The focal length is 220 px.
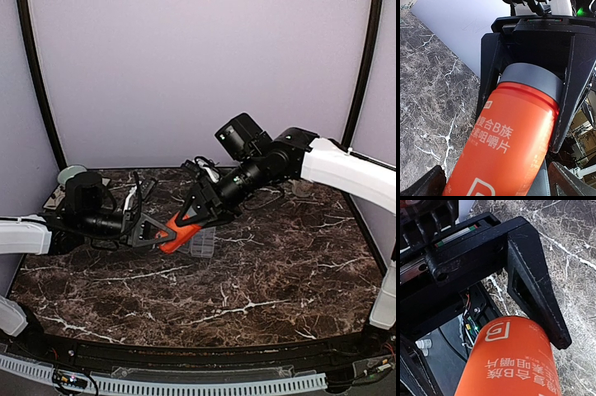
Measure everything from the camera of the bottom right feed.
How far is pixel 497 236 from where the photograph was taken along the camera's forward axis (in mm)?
130

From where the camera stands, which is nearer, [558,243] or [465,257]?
[465,257]

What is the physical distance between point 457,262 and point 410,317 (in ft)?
0.192

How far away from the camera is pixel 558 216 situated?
0.361 m

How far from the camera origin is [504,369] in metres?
0.081

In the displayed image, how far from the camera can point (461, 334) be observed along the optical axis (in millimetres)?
565

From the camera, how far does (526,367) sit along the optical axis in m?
0.084

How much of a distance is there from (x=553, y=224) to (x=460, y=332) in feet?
1.190

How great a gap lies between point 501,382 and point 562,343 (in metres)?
0.065

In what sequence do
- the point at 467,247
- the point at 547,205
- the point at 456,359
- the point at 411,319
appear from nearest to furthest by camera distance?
the point at 467,247 < the point at 411,319 < the point at 547,205 < the point at 456,359

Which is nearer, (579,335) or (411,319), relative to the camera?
(411,319)

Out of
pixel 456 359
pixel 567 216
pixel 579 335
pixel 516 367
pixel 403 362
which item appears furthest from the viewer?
pixel 456 359

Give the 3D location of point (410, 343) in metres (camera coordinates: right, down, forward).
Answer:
(-0.063, 0.032, 0.143)

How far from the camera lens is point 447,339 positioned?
624 mm

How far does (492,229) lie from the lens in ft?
0.435

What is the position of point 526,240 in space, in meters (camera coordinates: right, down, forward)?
(0.018, -0.036, 0.130)

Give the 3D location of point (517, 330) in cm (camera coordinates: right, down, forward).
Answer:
(1.0, 1.7, 11.4)

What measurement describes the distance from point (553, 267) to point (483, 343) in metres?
0.287

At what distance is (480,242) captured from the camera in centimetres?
12.8

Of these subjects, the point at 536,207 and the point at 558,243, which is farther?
the point at 536,207

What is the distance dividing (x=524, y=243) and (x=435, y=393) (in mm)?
105

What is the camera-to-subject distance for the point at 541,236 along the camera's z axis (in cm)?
38.8
